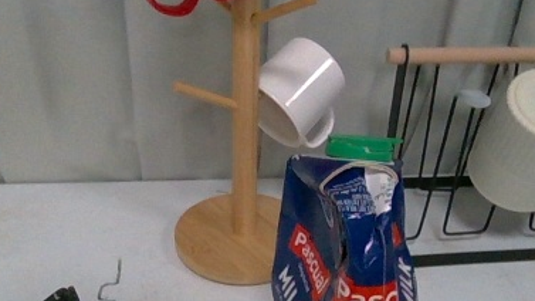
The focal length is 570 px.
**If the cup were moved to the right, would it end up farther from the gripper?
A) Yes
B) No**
A

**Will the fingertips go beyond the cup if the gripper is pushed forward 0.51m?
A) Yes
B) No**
A

